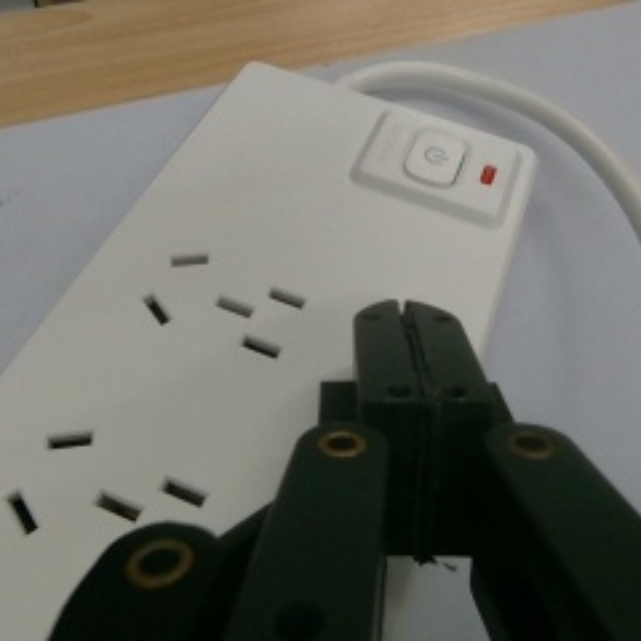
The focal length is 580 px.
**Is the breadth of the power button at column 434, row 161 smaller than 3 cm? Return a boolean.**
True

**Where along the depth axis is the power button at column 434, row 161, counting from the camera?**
14.4 cm.

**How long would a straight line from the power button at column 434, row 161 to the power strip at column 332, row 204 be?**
2.8 cm.

